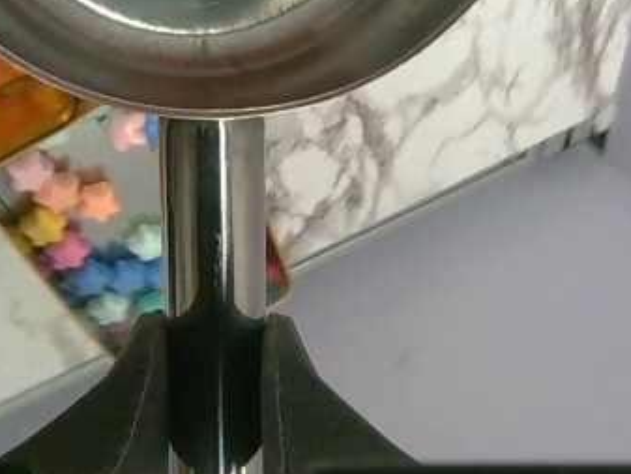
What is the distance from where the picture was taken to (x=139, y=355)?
4.58 inches

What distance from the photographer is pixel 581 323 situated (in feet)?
1.780

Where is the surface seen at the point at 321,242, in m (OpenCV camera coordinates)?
(0.003, 0.004, 0.524)

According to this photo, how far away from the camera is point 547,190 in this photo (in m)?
0.634

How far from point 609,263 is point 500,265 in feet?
0.263

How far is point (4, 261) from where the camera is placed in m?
0.391

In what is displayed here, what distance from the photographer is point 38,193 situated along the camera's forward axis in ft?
1.183

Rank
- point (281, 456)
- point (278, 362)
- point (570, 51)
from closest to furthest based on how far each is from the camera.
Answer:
point (281, 456) < point (278, 362) < point (570, 51)

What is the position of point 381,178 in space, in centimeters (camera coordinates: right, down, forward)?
(4.4, -4.0, 51.3)

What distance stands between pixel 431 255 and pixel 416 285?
0.032 m

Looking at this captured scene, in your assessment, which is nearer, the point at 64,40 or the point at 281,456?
the point at 281,456

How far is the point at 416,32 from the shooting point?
121 mm

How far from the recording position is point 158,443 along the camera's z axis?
93mm

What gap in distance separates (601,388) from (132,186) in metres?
0.336

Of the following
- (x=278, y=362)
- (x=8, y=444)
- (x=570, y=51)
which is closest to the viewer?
(x=278, y=362)

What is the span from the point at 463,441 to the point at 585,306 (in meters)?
0.146

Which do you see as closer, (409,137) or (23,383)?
(23,383)

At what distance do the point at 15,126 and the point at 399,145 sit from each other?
0.885 feet

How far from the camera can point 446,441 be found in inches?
19.16

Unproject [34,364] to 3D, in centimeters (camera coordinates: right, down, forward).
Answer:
(-17.8, 8.1, 45.3)

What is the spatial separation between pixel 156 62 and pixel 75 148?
10.48 inches

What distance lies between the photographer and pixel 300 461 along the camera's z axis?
0.253ft

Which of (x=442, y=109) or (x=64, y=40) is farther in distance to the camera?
(x=442, y=109)
